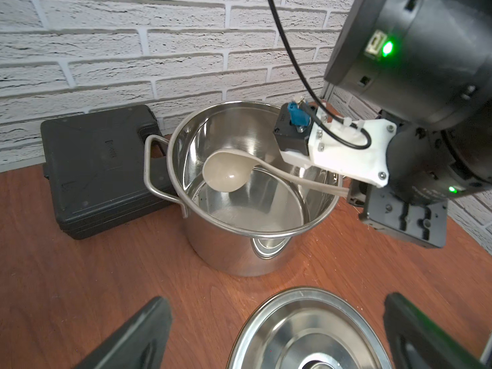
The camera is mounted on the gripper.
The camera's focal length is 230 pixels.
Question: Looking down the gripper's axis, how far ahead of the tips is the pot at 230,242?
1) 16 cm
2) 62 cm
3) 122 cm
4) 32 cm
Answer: 1

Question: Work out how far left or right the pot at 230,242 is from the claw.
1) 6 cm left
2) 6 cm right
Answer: 1

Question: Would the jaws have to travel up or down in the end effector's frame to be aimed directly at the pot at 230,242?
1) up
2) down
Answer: 2

